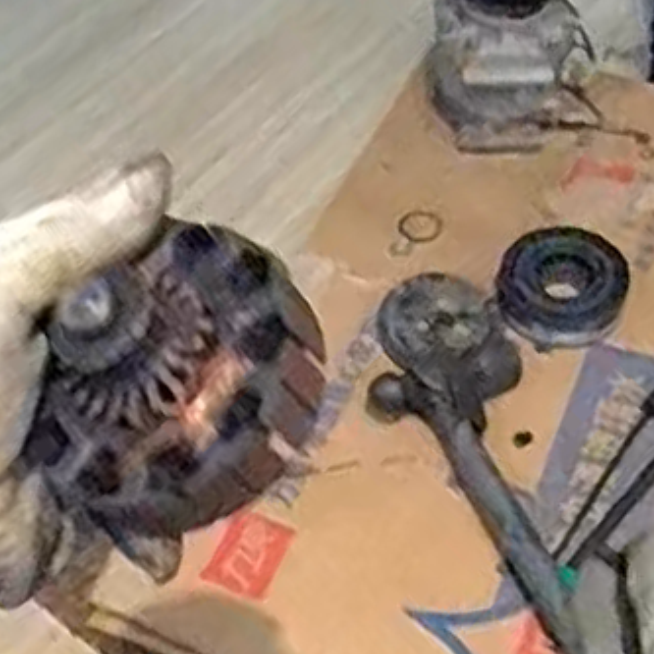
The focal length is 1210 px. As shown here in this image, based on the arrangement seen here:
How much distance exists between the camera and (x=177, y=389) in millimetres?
297

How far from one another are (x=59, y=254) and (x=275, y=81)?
1.029 metres

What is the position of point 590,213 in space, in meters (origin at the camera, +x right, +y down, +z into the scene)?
(0.242, -0.105, 1.114)

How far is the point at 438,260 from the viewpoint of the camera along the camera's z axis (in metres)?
1.084

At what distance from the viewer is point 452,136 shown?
1.183m

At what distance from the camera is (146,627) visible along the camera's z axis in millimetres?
867

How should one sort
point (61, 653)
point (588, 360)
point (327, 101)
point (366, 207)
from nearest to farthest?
1. point (61, 653)
2. point (588, 360)
3. point (366, 207)
4. point (327, 101)

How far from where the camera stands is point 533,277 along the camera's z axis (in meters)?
1.019

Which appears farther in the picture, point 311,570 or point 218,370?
point 311,570

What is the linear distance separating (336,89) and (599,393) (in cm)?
48.8

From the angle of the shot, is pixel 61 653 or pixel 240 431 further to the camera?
pixel 61 653

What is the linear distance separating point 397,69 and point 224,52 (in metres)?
0.205

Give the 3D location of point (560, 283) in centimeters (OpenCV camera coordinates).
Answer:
(19.5, -3.6, 101.2)

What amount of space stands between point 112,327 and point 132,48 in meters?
1.125

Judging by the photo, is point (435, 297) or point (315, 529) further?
point (435, 297)

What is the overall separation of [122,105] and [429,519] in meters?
0.601

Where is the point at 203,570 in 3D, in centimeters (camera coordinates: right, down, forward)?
(-8.9, 17.4, 87.9)

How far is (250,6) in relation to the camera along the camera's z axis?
1.405m

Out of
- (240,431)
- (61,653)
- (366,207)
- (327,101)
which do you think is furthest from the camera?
(327,101)

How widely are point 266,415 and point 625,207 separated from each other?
87.6 centimetres

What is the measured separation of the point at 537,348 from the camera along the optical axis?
3.282 feet

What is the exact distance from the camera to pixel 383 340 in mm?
1003

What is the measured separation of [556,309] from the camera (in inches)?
39.72
